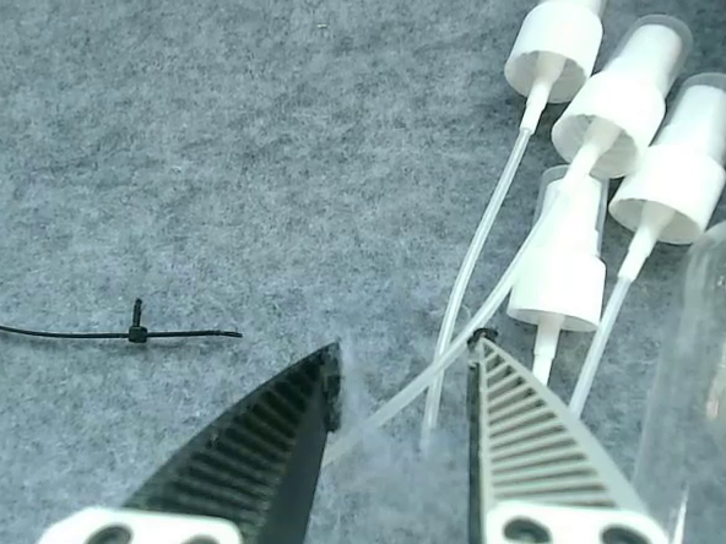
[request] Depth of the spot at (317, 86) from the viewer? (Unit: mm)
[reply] 181mm
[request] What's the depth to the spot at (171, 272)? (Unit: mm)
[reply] 179mm
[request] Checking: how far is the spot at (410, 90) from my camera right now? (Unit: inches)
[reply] 6.9in
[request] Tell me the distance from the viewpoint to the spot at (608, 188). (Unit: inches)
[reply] 6.2in
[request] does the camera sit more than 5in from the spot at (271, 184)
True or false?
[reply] true
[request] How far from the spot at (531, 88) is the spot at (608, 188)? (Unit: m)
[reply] 0.036m
